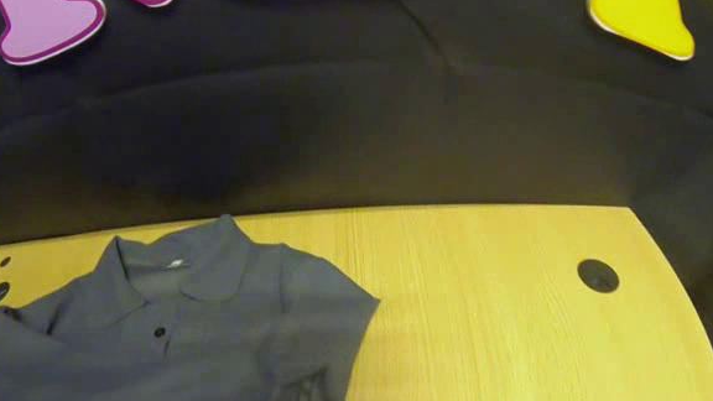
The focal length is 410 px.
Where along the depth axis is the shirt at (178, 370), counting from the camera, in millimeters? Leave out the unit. 298
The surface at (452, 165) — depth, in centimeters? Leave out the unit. 49.2
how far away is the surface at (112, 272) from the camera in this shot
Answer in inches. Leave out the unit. 17.4
